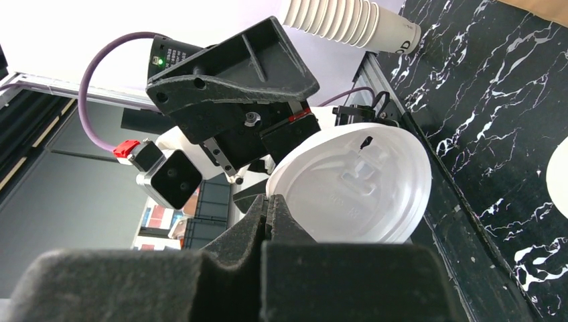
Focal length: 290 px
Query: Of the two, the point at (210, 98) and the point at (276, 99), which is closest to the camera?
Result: point at (276, 99)
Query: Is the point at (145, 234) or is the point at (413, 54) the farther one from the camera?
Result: point at (145, 234)
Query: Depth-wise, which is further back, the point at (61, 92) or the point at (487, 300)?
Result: point at (61, 92)
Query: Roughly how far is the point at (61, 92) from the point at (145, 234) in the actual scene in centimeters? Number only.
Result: 222.3
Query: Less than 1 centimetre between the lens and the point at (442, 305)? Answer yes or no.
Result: No.
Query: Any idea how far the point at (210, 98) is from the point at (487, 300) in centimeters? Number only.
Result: 42.1
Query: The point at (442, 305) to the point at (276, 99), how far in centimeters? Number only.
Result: 14.0
